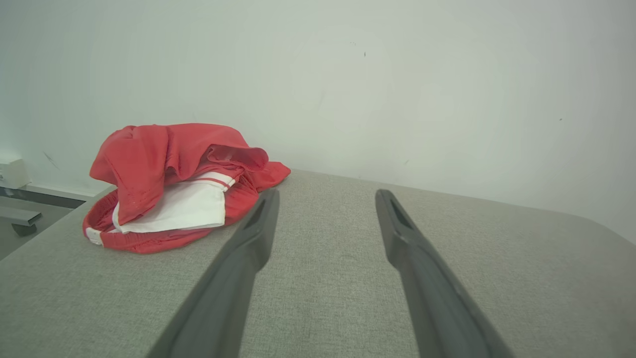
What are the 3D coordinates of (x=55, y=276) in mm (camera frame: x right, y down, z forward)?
(-263, 87, 225)

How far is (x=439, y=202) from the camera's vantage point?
46.5cm

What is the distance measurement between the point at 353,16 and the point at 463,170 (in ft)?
1.684

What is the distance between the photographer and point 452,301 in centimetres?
6.1

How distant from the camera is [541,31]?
21.52 inches

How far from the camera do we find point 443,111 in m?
0.631

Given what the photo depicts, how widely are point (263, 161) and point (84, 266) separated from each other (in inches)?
8.98

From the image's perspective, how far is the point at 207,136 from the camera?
310 mm

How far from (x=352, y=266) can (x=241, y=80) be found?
0.540 meters

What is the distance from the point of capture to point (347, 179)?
0.498 metres

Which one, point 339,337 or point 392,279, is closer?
point 339,337

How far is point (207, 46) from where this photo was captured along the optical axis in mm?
569

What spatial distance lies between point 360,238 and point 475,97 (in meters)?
0.550

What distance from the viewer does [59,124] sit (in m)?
0.656

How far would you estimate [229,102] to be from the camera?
62.5 centimetres

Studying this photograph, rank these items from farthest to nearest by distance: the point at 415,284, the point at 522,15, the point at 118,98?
1. the point at 118,98
2. the point at 522,15
3. the point at 415,284

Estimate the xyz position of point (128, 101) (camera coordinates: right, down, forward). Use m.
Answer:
(-0.509, -0.236, 0.626)

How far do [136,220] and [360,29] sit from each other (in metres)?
0.584

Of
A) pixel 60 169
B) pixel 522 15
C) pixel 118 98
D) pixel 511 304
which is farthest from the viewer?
pixel 60 169

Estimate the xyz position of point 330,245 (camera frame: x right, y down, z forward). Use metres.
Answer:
(0.015, 0.071, 0.304)

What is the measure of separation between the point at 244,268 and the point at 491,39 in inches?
29.80

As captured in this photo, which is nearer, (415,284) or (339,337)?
(415,284)

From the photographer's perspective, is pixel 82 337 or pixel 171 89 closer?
pixel 82 337
